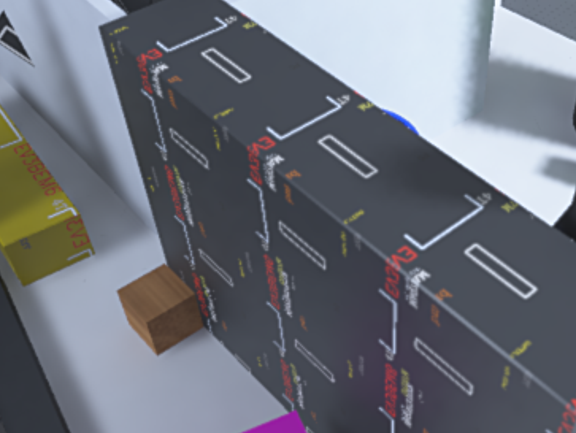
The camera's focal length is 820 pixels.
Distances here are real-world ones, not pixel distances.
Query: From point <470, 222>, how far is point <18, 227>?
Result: 12.8 inches
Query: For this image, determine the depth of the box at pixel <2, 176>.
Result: 21.9 inches
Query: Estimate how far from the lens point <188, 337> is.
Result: 19.7 inches
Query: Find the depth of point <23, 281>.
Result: 21.1 inches
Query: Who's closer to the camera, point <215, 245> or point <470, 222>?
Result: point <470, 222>
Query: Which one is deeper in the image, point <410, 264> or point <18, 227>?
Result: point <18, 227>
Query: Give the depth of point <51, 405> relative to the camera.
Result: 18.2 inches
